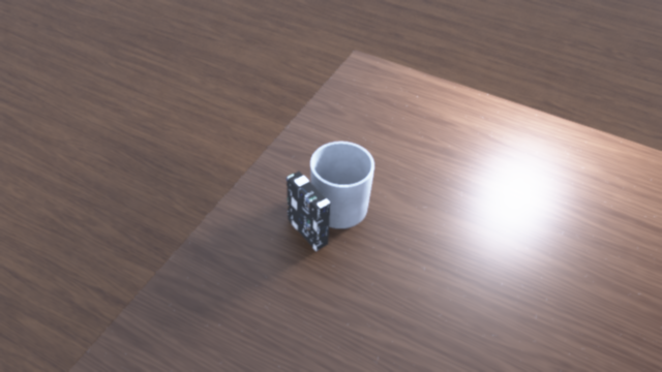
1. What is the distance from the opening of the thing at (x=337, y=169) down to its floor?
4.5 inches
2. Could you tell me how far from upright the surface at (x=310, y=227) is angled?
0°
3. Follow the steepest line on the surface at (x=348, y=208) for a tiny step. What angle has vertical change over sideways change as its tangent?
89°
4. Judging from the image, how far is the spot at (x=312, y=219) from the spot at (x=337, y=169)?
6.5 inches
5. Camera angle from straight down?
42°
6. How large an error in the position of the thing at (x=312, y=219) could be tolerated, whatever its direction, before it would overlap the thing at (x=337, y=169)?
0.7 inches
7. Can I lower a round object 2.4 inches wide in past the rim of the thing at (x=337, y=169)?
yes
